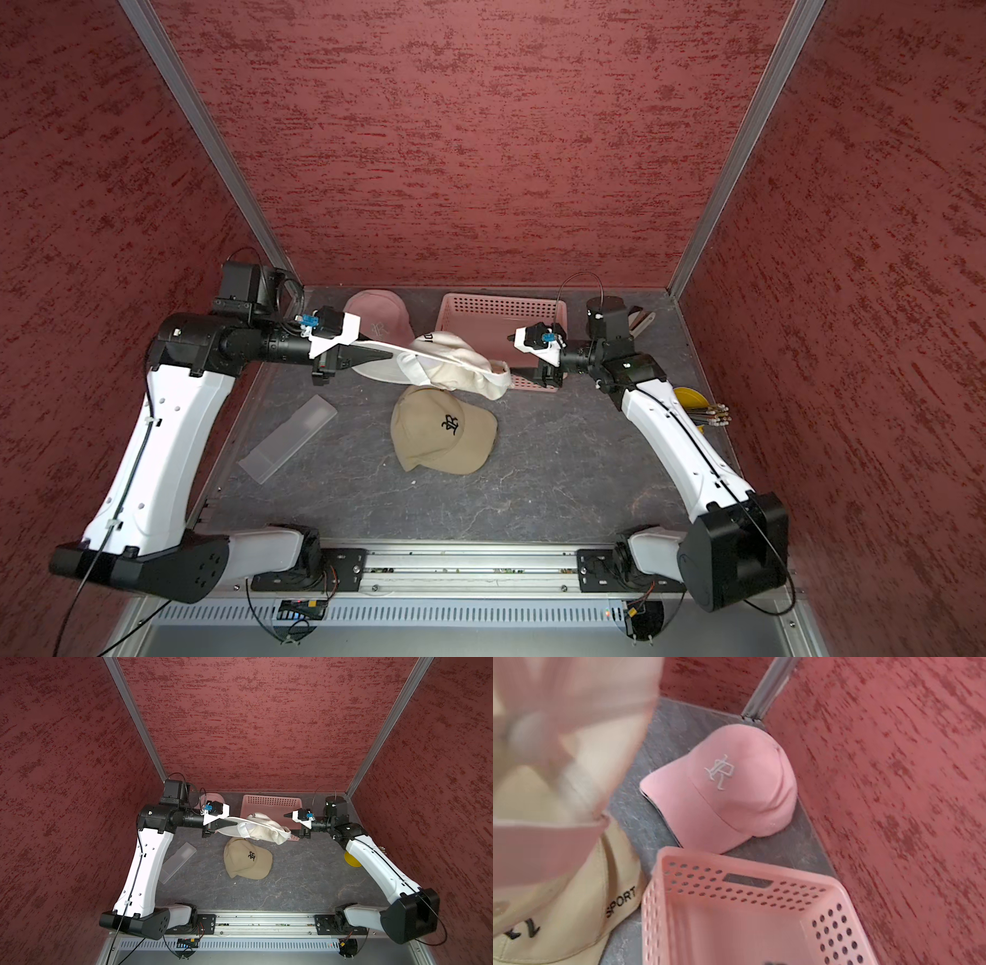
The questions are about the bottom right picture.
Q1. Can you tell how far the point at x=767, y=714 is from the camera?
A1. That's 0.907 m.

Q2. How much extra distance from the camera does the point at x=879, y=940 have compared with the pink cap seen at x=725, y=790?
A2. 0.087 m farther.

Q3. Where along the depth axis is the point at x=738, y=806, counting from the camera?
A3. Depth: 0.546 m.

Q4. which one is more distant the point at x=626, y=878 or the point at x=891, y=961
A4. The more distant is the point at x=891, y=961.

